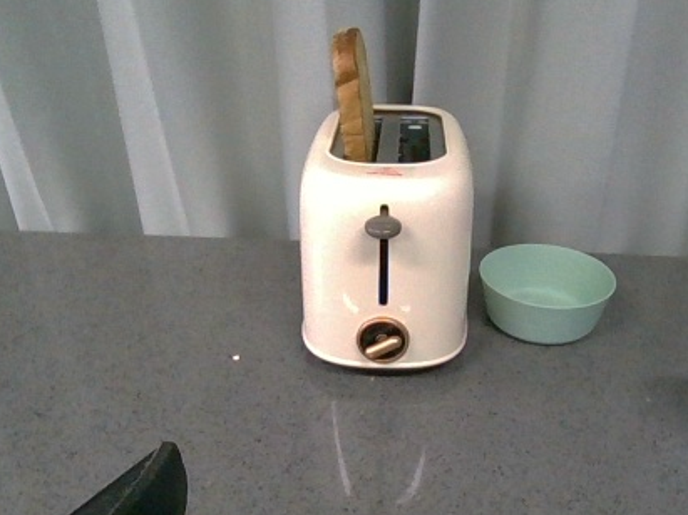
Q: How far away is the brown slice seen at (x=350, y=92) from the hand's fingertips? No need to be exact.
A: about 436 mm
